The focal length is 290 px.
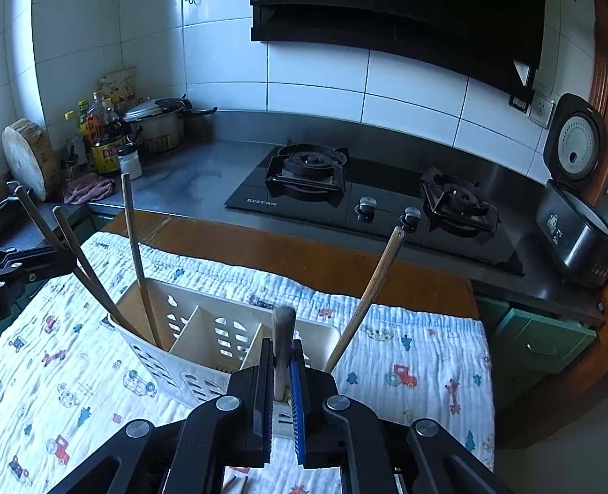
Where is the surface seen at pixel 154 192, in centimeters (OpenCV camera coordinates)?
(-39.5, -15.4, 69.5)

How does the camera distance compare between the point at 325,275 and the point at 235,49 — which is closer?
the point at 325,275

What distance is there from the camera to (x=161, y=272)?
45.1 centimetres

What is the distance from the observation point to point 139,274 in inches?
9.33

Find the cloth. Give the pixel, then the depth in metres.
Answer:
(409, 370), 0.347 metres

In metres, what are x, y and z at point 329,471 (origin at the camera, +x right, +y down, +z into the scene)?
(0.034, 0.235, 0.238)

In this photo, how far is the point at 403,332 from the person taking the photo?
39.6 centimetres

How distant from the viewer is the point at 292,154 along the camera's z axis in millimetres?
812

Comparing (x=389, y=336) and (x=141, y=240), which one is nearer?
(x=389, y=336)

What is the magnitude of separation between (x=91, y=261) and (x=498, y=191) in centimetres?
123.3

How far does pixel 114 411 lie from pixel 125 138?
85.5 cm

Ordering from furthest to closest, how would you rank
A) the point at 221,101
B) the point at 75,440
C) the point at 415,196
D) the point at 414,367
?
the point at 221,101 > the point at 415,196 > the point at 414,367 > the point at 75,440

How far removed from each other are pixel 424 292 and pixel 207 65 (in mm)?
1013

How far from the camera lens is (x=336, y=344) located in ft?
0.63

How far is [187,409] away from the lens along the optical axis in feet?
0.91

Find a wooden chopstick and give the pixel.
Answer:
[283, 337]

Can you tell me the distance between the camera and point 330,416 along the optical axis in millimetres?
67

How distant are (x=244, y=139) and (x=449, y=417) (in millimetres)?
1028

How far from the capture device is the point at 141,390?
0.28 meters
